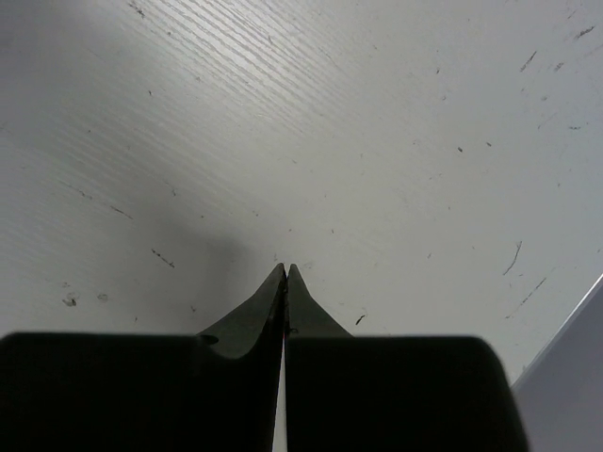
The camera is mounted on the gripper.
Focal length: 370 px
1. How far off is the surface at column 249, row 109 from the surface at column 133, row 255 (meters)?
They're about 0.103 m apart.
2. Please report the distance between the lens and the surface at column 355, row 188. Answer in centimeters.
It's roughly 22.7 cm from the lens.
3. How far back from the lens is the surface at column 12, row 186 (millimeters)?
About 180 mm from the camera.
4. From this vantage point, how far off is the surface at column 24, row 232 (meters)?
Its depth is about 0.188 m.
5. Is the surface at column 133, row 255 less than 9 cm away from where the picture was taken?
no
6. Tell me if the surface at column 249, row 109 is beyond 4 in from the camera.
yes
